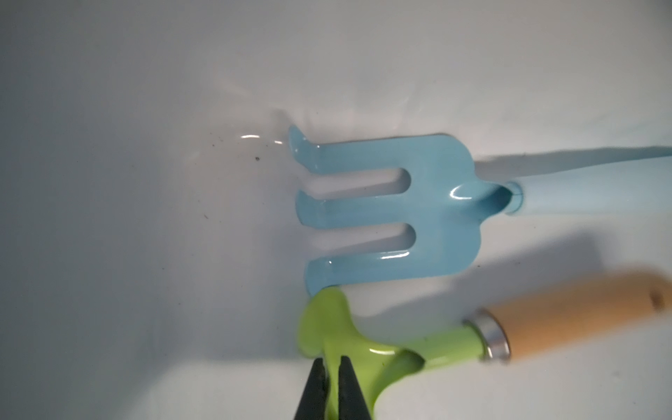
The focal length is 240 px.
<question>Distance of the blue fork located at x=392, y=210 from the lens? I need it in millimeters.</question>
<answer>Approx. 110 mm.</answer>
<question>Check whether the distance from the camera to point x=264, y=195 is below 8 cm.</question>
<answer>No.</answer>
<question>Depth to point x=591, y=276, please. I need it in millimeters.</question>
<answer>Approx. 117 mm.</answer>
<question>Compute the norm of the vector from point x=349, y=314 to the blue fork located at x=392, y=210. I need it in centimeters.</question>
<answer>Approx. 4.8 cm.</answer>
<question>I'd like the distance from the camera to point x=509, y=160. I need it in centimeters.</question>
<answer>Approx. 11.4 cm.</answer>
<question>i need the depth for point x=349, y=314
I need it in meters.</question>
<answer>Approx. 0.104 m.</answer>
